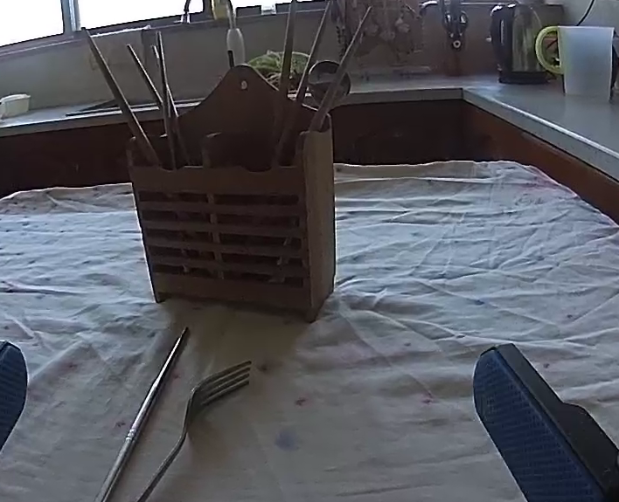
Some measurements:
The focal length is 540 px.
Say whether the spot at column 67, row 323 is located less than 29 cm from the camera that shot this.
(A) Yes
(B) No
B
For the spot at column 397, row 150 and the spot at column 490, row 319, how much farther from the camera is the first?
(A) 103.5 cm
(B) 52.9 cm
A
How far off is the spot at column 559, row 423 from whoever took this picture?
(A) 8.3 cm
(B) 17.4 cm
A
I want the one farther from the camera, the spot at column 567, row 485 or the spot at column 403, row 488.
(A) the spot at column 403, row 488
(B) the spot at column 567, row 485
A
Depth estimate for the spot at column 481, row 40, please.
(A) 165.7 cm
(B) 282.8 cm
A
